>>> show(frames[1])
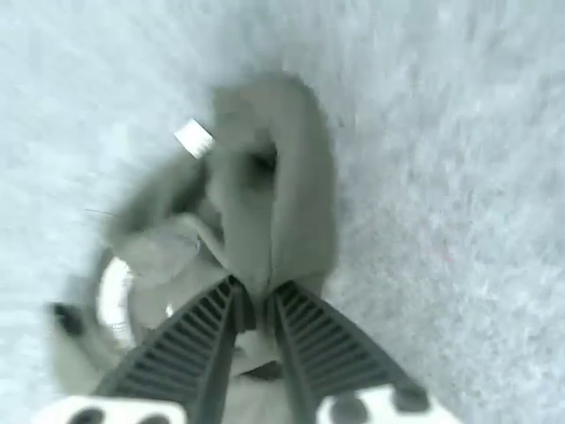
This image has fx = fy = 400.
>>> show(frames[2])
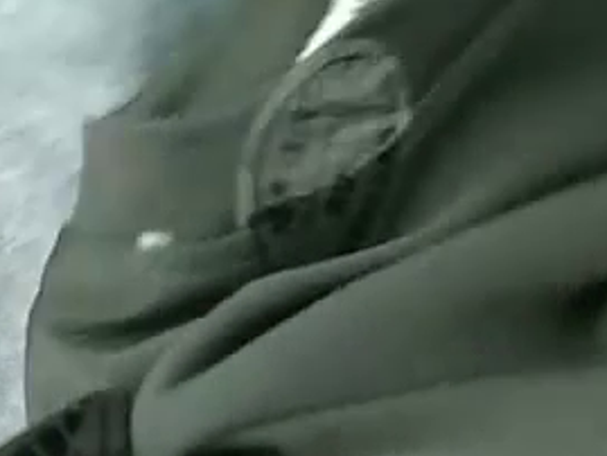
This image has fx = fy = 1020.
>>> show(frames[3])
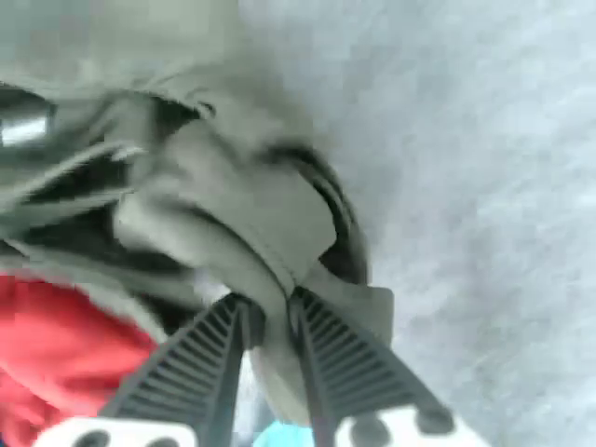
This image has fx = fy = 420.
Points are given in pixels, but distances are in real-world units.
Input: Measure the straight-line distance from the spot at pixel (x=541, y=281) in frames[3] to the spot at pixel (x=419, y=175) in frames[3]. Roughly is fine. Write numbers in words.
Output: nine centimetres
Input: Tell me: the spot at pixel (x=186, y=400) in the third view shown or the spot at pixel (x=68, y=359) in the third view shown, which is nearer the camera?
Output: the spot at pixel (x=186, y=400) in the third view shown
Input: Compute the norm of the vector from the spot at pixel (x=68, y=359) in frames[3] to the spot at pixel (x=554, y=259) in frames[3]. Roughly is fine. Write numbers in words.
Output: twenty-four centimetres
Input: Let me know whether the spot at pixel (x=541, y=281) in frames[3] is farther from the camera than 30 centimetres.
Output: nope
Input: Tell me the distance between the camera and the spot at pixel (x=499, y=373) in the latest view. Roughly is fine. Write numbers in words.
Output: twenty-three centimetres
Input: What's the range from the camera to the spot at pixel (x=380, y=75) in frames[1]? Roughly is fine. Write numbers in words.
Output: twenty-one centimetres
